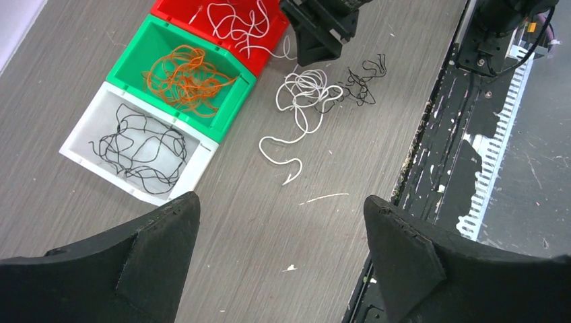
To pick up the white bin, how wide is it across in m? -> 0.118 m wide.
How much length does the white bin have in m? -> Roughly 0.186 m.
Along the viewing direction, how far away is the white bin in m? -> Somewhere near 0.424 m.
